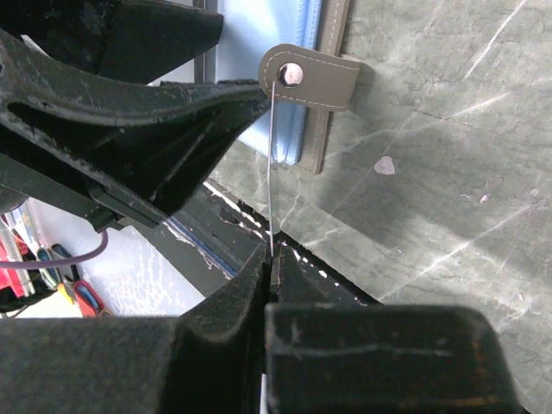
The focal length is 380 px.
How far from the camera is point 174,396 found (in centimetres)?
3.4

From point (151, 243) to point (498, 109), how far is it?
0.334 m

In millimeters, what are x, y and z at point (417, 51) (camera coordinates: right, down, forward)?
(54, -59, 139)

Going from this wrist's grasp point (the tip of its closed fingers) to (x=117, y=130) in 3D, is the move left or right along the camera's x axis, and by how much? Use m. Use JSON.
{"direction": "left", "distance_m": 0.053}

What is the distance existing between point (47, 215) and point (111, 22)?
2.118 feet

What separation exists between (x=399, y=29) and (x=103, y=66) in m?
0.133

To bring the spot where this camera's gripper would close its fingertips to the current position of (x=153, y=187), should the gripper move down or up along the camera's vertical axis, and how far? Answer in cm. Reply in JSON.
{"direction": "up", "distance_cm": 2.6}

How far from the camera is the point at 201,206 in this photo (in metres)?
0.294

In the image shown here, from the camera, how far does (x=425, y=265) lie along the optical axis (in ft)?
0.556

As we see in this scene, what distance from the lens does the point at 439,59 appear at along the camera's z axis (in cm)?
13.5

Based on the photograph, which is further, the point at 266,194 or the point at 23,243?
the point at 23,243

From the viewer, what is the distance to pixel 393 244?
17.8 centimetres

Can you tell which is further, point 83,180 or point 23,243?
point 23,243

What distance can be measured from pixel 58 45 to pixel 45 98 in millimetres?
88

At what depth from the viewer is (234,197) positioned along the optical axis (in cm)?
25.9

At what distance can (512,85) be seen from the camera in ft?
0.397

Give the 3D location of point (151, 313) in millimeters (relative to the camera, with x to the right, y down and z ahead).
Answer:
(-155, 132, 471)

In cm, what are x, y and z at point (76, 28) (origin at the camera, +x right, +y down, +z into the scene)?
(-8.3, -7.4, 15.7)

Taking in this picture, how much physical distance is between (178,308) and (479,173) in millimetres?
339

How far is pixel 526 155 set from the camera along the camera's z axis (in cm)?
12.5

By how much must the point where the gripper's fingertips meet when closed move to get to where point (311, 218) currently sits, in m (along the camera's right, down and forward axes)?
(0.020, -0.011, 0.063)

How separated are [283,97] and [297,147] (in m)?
0.049

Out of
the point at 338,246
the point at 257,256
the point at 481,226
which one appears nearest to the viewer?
the point at 257,256

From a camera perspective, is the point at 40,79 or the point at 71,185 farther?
the point at 71,185

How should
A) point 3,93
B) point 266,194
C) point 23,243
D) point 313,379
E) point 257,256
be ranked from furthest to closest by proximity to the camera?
point 23,243, point 266,194, point 257,256, point 3,93, point 313,379

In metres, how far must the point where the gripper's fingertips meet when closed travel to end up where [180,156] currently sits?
0.056

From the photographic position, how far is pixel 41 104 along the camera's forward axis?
0.293 ft
